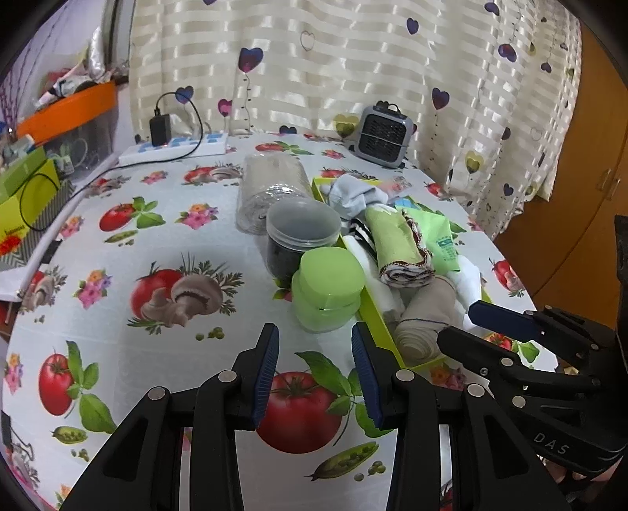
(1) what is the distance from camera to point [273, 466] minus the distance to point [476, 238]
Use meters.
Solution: -0.243
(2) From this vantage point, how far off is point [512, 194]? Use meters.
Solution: 0.654
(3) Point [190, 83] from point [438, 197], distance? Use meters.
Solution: 0.625
